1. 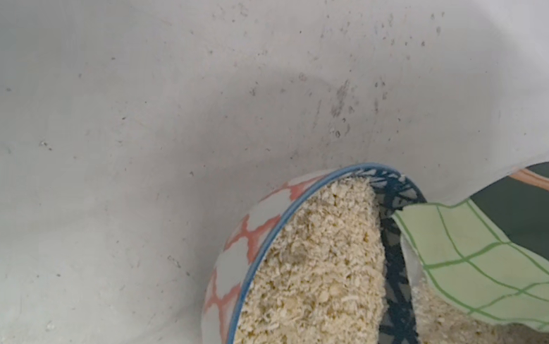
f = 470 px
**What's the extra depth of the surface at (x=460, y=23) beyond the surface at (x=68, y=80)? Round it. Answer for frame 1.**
6 inches.

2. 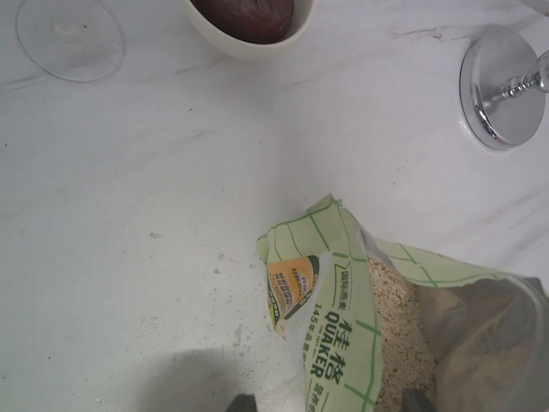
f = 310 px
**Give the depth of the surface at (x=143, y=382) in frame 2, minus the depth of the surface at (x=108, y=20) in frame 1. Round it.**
5 inches.

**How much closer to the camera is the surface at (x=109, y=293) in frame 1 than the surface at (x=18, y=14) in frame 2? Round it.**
3 inches.

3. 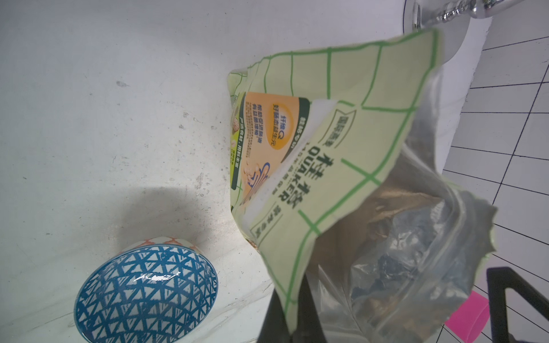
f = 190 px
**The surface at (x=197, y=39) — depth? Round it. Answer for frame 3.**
8 inches.

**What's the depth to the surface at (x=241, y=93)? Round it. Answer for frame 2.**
12 inches.

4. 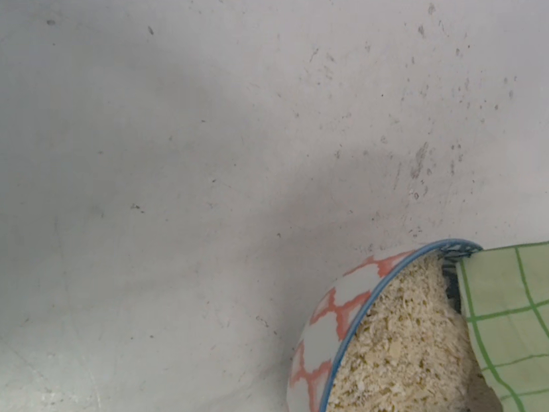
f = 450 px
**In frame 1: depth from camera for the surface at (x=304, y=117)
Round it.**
9 inches.

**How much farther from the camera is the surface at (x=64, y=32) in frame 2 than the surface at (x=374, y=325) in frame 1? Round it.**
2 inches.

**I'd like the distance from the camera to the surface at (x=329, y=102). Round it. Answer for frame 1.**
9 inches.

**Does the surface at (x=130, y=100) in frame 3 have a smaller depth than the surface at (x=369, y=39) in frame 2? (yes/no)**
Yes.

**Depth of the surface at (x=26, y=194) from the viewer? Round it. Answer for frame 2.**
10 inches.

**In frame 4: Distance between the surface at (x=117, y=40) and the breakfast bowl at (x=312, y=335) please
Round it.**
4 inches.

